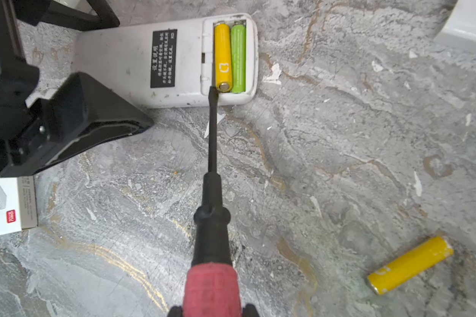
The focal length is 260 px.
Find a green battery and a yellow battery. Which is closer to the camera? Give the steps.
Green battery: pixel (239, 29), depth ≈ 16.1 cm
Yellow battery: pixel (434, 250), depth ≈ 13.0 cm
Compare the depths: 13.0 < 16.1
Closer: yellow battery
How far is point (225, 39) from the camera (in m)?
0.159
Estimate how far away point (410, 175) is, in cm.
14.4
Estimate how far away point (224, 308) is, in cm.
8.0
